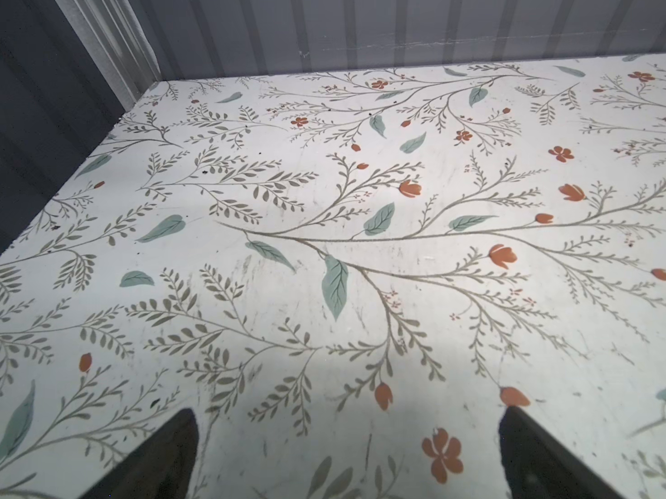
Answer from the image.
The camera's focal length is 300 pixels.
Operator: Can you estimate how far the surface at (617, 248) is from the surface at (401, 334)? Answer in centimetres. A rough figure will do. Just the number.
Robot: 14
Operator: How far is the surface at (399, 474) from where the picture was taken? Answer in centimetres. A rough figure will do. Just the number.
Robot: 12
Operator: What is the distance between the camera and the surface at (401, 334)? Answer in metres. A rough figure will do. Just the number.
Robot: 0.15
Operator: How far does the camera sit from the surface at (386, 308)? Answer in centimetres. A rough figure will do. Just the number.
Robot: 16
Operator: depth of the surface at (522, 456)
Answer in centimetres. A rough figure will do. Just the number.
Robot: 8
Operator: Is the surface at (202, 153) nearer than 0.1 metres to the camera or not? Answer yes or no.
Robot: No.
